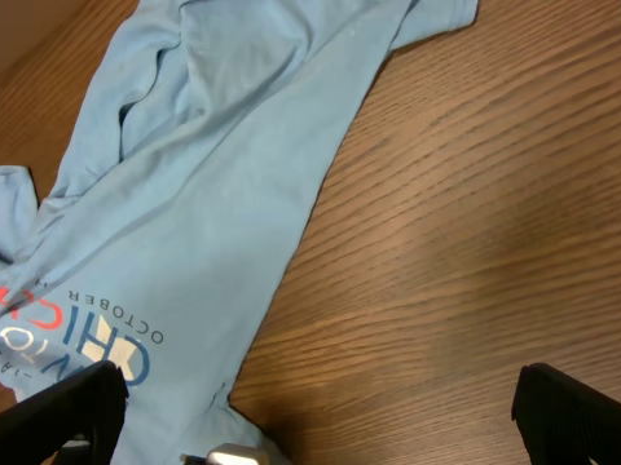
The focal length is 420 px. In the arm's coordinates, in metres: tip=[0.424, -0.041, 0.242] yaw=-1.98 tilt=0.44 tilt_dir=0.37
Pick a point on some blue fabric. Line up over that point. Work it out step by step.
Blue fabric: at (123, 275)
Spot straight below the gripper: (421, 240)
Error right in the picture ≈ -0.302 m
Error up in the picture ≈ -0.055 m
Picture right, in the arm's axes = (cos(yaw), sin(yaw)) = (cos(-1.98), sin(-1.98)) = (-0.398, -0.917)
Picture up, in the arm's axes = (-sin(yaw), cos(yaw)) = (0.917, -0.398)
Move = error right × picture right + error up × picture up = -0.302 × (-0.398, -0.917) + (-0.055) × (0.917, -0.398) = (0.070, 0.299) m
Target = tip + move = (0.424, -0.041) + (0.070, 0.299) = (0.494, 0.258) m
Length of the move = √(0.070² + 0.299²) = 0.307 m
Lined up before the move (within 0.02 m)? 0.307 ≥ 0.02, so no
